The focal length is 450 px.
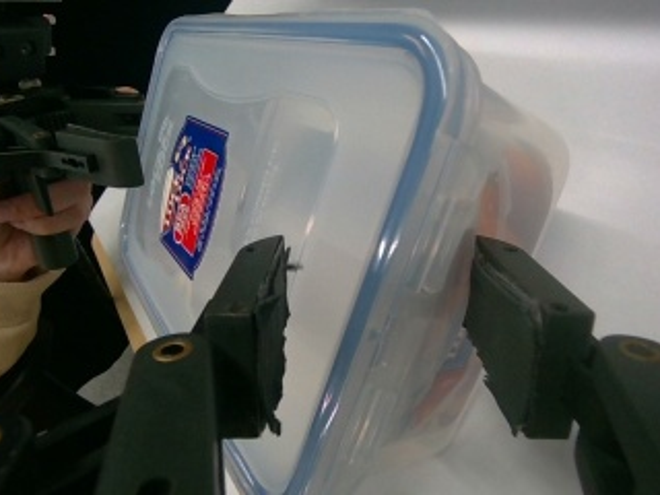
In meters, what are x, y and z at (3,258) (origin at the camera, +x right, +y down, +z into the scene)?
(-0.223, 0.008, 0.308)

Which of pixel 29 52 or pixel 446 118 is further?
pixel 29 52

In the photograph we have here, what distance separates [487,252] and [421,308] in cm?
1.8

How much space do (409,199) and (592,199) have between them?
10.3cm

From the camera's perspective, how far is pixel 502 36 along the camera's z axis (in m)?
0.208

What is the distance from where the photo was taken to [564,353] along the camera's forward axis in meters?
0.070

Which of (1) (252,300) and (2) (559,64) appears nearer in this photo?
(1) (252,300)

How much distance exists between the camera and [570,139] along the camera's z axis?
0.166 metres

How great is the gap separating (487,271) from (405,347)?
2.3cm

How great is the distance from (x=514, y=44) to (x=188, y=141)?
158mm

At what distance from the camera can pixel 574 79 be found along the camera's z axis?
174 millimetres

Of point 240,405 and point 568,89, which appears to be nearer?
point 240,405

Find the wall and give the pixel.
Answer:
[510, 176]

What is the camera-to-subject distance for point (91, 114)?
26.7 centimetres

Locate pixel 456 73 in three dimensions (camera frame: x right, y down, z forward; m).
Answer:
(0.023, -0.032, 0.081)

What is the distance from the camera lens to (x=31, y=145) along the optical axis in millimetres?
219

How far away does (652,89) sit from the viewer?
0.500 feet

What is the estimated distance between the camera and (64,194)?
0.273 metres
